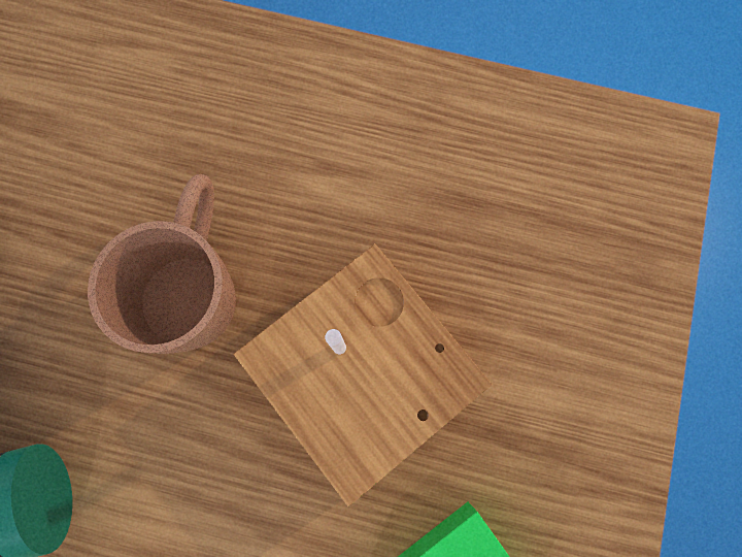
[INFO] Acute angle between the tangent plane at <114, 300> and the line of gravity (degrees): 5
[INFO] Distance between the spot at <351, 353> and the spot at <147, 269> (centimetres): 15
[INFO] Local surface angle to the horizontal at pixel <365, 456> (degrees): 0
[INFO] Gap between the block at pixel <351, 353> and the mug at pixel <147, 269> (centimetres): 2
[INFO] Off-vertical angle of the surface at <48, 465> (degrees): 0
